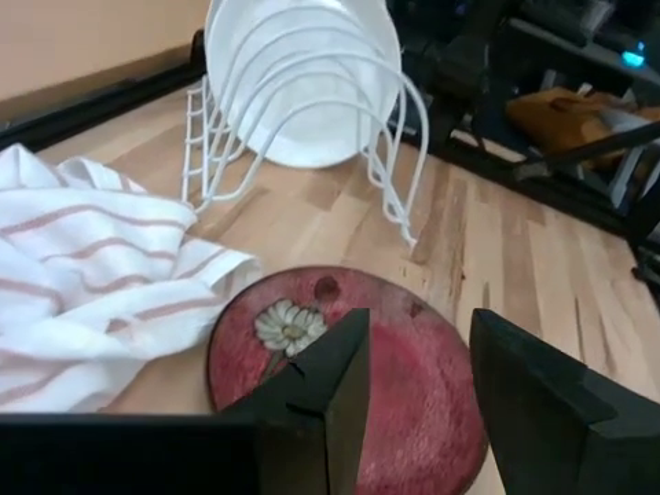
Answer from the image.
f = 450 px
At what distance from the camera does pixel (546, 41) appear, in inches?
37.7

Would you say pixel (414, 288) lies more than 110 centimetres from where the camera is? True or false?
false

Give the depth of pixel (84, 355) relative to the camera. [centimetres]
27.3

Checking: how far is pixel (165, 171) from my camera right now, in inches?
20.0

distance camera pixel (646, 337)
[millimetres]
516

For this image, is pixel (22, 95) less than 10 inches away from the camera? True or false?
false

